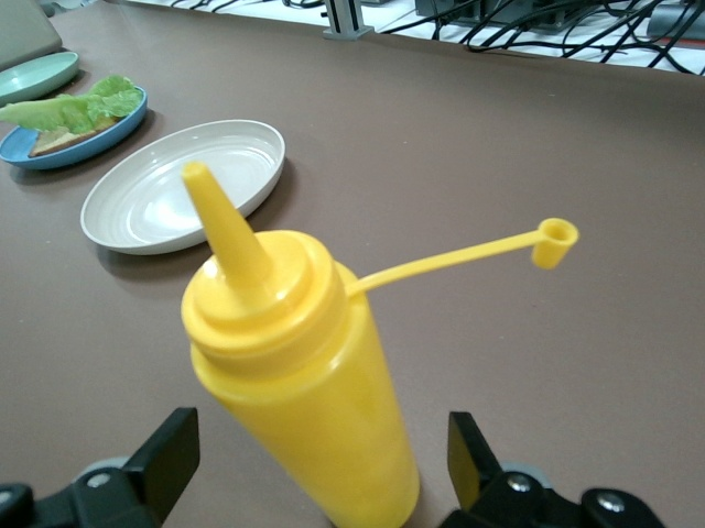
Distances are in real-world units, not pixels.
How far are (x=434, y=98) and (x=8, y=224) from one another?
486 mm

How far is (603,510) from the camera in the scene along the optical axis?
0.09m

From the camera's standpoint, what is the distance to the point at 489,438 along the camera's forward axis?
0.687 feet

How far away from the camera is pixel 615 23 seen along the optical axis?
1.604 ft

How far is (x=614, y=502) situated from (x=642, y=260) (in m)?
0.22

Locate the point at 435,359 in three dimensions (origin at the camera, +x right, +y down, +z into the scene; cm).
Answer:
(4.6, 5.4, 24.5)

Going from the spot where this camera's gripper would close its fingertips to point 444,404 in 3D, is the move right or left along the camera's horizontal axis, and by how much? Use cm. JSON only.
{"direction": "right", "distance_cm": 5.8}

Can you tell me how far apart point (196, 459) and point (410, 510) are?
98 mm

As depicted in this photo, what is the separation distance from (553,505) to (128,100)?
651 mm

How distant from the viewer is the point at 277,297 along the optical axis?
3.61 inches

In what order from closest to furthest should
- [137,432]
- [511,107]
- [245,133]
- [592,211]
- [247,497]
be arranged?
[247,497] → [137,432] → [592,211] → [511,107] → [245,133]

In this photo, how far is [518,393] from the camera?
22.2cm

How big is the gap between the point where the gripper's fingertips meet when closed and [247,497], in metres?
0.09

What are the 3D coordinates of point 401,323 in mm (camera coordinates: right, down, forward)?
(29, 36, 268)

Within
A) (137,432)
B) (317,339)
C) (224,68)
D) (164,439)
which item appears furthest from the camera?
(224,68)

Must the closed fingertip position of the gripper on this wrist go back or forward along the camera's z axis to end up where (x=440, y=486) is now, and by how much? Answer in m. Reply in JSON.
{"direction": "forward", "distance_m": 0.035}

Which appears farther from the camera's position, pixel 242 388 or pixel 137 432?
pixel 137 432

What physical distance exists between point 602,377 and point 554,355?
2.4 centimetres

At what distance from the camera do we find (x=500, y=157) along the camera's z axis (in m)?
0.37

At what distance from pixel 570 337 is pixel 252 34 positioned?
777 mm

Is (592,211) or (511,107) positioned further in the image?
(511,107)

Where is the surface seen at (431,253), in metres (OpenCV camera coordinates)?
(0.054, -0.009, 0.304)

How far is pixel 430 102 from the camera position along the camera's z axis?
46.0cm

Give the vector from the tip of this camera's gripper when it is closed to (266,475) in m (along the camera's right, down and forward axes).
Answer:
(-0.035, 0.049, 0.055)

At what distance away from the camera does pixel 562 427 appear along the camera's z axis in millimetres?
206

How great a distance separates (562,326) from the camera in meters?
0.24

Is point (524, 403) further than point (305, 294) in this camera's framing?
Yes
